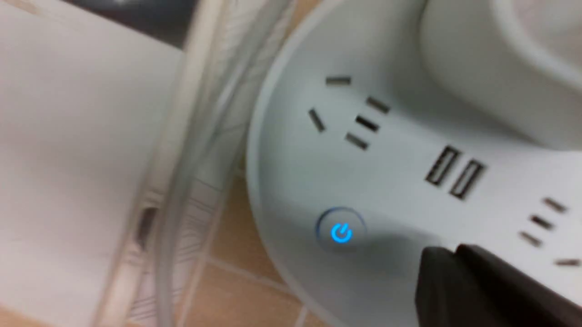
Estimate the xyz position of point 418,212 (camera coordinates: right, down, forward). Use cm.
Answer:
(4.6, 1.6, 14.9)

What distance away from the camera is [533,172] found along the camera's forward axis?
0.475 ft

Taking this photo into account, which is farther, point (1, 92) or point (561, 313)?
point (1, 92)

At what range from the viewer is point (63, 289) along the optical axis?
0.515 ft

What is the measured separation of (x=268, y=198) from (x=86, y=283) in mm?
77

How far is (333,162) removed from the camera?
148 mm

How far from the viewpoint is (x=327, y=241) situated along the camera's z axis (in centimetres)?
15.2

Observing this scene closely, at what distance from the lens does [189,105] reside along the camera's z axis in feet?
0.490

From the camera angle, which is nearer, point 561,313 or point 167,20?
point 561,313

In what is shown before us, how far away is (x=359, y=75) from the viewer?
143mm

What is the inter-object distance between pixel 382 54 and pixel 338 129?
2.9cm

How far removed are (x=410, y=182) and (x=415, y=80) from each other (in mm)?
36

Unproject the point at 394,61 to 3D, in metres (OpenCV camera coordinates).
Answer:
(0.035, -0.037, 0.141)

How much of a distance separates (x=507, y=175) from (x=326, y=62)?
75 millimetres

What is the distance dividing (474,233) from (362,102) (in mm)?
62

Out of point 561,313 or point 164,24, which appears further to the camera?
point 164,24

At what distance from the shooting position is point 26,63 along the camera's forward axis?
0.147 metres

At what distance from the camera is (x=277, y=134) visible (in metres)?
0.146

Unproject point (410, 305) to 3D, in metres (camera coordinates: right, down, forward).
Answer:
(0.044, 0.050, 0.151)

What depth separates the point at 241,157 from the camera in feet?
0.512

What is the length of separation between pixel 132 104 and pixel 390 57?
9.3 cm
